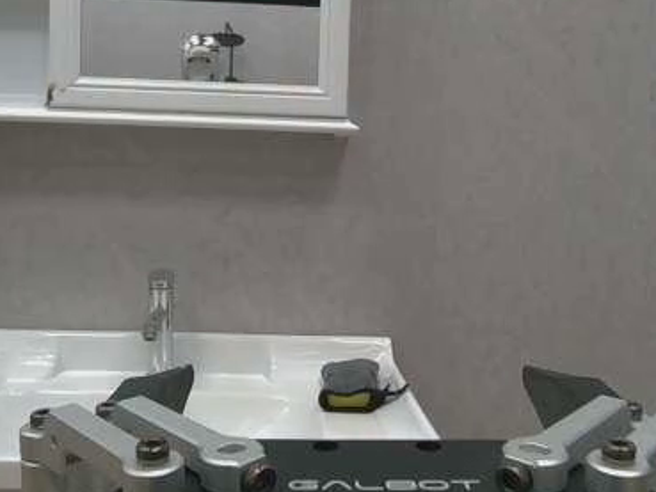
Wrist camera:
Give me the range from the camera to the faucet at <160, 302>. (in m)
1.167

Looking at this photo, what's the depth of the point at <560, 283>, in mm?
1315

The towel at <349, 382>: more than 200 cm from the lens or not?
No

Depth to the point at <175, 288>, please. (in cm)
125.9

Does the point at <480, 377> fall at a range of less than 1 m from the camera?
No

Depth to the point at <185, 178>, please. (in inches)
48.8

